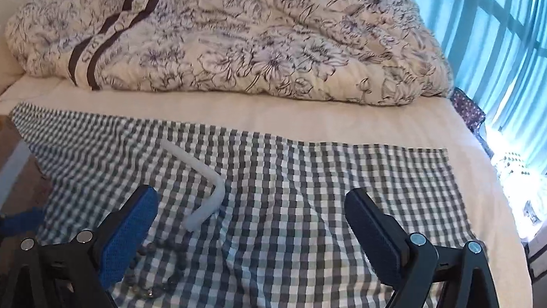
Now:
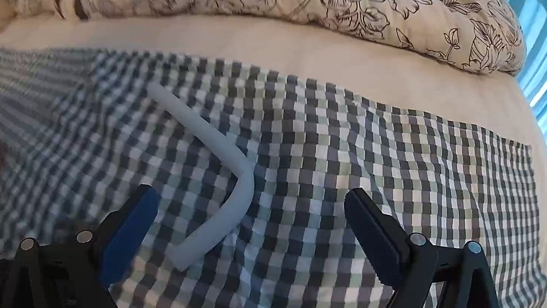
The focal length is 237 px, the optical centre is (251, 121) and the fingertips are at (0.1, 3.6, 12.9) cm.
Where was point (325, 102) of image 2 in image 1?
[263, 144]
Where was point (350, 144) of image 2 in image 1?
[277, 165]
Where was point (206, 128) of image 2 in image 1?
[197, 162]
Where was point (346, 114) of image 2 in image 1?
[276, 150]
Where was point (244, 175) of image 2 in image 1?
[219, 184]
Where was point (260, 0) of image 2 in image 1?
[225, 82]
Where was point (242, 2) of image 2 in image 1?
[214, 83]
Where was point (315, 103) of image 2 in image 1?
[257, 146]
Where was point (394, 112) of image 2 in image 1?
[311, 145]
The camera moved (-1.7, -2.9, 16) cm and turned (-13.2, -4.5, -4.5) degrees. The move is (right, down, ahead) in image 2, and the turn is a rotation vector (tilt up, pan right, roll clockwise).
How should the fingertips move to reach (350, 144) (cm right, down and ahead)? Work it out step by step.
Match in image 1: (277, 165)
Lens distortion: too large to triangulate
Depth by eye ≈ 17.6 cm
Right of the camera ≈ 7.8 cm
Down from the camera ≈ 1.8 cm
Offset = (right, down, depth) - fingertips = (7.8, 1.8, 17.6) - (0.1, 3.6, 12.9) = (7.7, -1.8, 4.7) cm
Would closing now pinch that exact spot? no
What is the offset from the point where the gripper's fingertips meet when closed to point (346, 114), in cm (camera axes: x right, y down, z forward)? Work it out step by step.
Match in image 1: (276, 150)
Lens distortion: too large to triangulate
Depth by eye ≈ 19.1 cm
Right of the camera ≈ 8.1 cm
Down from the camera ≈ -0.5 cm
Offset = (right, down, depth) - fingertips = (8.1, -0.5, 19.1) - (0.1, 3.6, 12.9) = (8.0, -4.1, 6.2) cm
Would closing now pinch that exact spot? no
